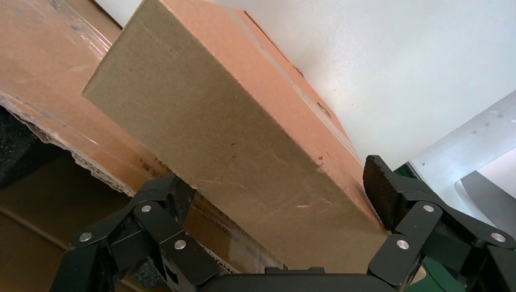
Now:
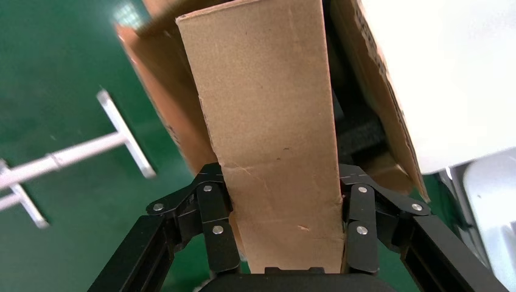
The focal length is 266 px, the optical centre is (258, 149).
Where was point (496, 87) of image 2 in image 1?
[379, 88]
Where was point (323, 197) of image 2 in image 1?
moved
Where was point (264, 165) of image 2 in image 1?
moved
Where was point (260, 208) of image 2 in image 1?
moved
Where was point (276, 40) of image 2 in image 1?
moved
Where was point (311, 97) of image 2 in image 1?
moved
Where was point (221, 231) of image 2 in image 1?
on the gripper
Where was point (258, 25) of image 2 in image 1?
moved
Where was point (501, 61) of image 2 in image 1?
[373, 58]
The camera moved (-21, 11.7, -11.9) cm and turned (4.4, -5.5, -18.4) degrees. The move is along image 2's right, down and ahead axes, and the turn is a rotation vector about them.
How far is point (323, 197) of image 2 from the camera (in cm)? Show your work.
Match in image 1: it moved, so can't triangulate
Depth by eye ≈ 12.4 cm
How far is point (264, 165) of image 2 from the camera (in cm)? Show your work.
Match in image 1: it moved, so can't triangulate
Depth by eye ≈ 12.1 cm
